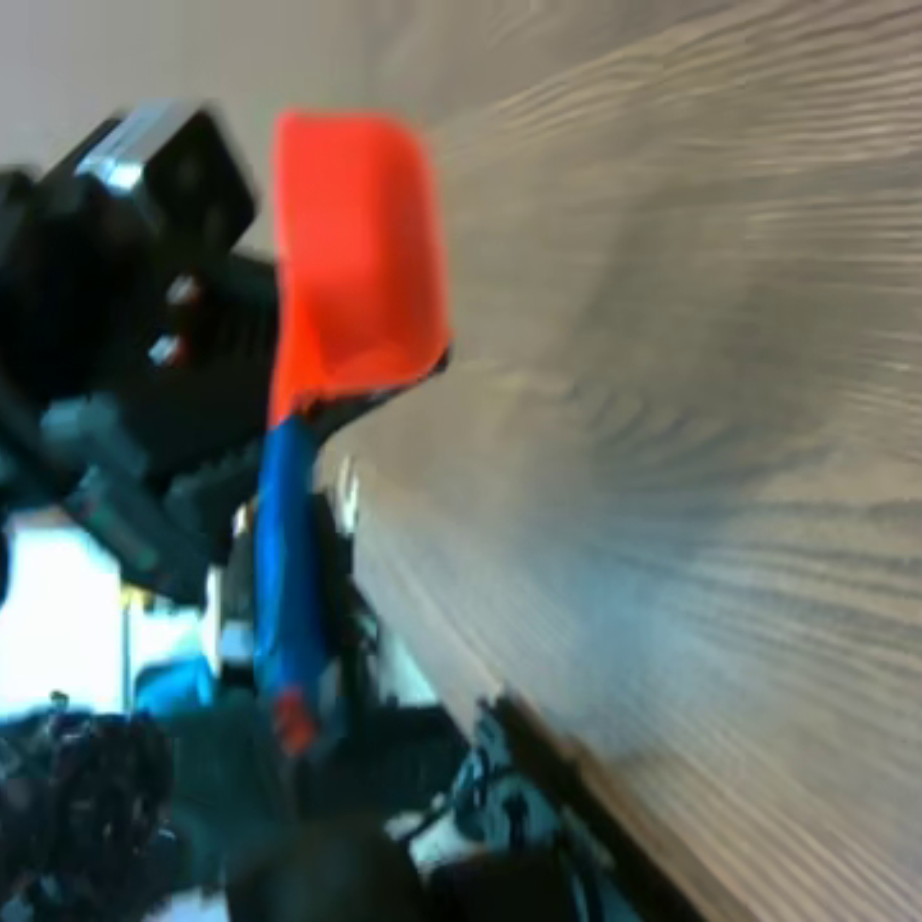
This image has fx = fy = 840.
* **the scoop seen at (359, 244) relative offset (hand frame):** left by 4.4 centimetres, then up by 4.0 centimetres, then forward by 9.9 centimetres
